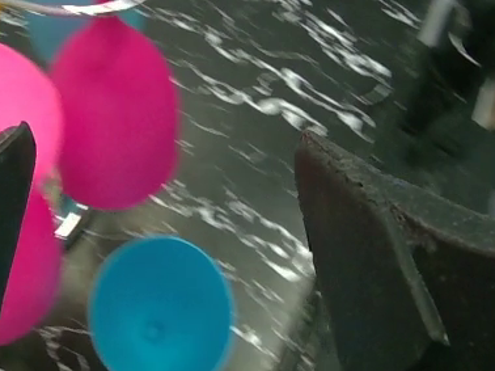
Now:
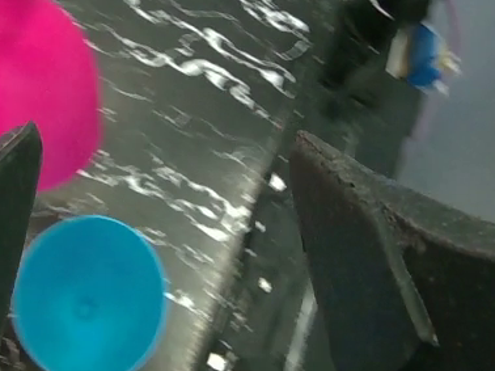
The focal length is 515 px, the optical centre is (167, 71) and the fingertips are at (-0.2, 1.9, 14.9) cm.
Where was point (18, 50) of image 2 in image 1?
[111, 77]
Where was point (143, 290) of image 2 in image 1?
[211, 316]
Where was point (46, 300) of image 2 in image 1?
[118, 320]
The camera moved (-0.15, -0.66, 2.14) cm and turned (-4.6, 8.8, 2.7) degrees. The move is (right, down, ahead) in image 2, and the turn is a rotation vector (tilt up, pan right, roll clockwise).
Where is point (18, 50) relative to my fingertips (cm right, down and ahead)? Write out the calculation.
Match in image 1: (111, 77)
Lens distortion: small, but the shift is too small to rely on once the turn is undone
Estimated depth ≈ 22.7 cm
Right of the camera = (x − centre x) × depth ÷ focal length = (18 − 167) × 22.7 ÷ 515 = -6.6 cm
Down from the camera = (y − centre y) × depth ÷ focal length = (50 − 71) × 22.7 ÷ 515 = -0.9 cm
From the fingertips = (right, down, depth) − fingertips = (-6.6, -0.9, 22.7) − (-0.2, 1.9, 14.9) = (-6.4, -2.8, 7.8) cm
Is that point where the fingertips would close? no
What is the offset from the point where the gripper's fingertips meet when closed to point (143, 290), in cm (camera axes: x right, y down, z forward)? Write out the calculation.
Match in image 1: (211, 316)
Lens distortion: small
With the camera's turn undone = (211, 316) rotated by (4.6, -8.8, -2.7) degrees = (142, 266)
Shift in y = 266 − 290 = -24 px
Pixels from centre = 266 − 71 = 195 px
Depth = (focal length × move down − pixels from centre × move ahead) ÷ shift = (515 × (-0.66) − 195 × 2.14) ÷ (-24) = (-339.9 − 417.3) ÷ (-24) = -757.2 ÷ (-24) = 31.6 cm
Right of the camera = (x − centre x) × depth ÷ focal length = (143 − 167) × 31.6 ÷ 515 = -1.5 cm
Down from the camera = (y − centre y) × depth ÷ focal length = (290 − 71) × 31.6 ÷ 515 = 13.4 cm
From the fingertips = (right, down, depth) − fingertips = (-1.5, 13.4, 31.6) − (-0.2, 1.9, 14.9) = (-1.3, 11.5, 16.7) cm
Is that point where the fingertips would close? no
